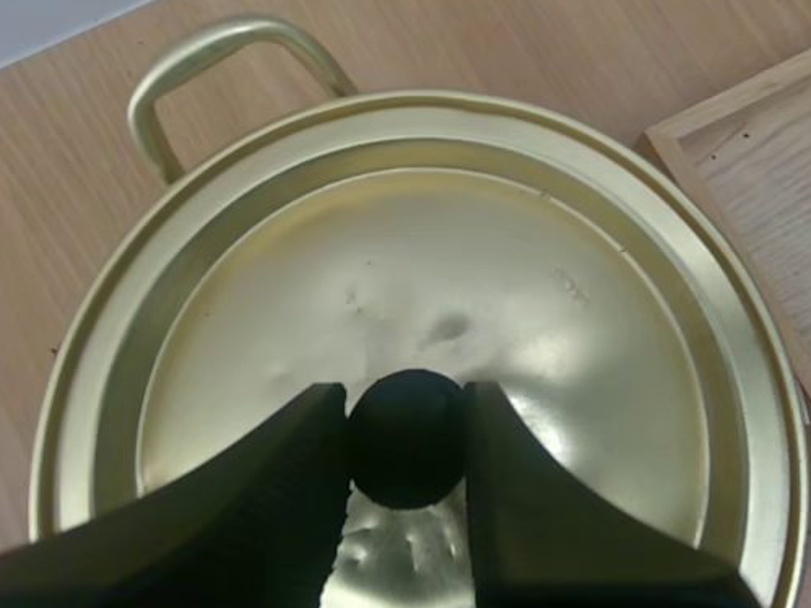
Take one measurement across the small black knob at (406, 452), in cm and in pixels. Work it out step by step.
Physical size ≈ 2.6 cm
Endpoints: (406, 371), (406, 509)
Size in the image = 509 - 371 = 138 px
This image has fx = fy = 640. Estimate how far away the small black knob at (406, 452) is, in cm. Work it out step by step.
Distance = focal length · physical size / size in the image = 640 · 2.6 / 138 = 12.1 cm
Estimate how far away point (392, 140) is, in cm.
15.9
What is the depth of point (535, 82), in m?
0.243
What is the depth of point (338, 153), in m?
0.158
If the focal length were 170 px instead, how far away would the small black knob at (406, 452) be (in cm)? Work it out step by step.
Distance = focal length · physical size / size in the image = 170 · 2.6 / 138 = 3.2 cm
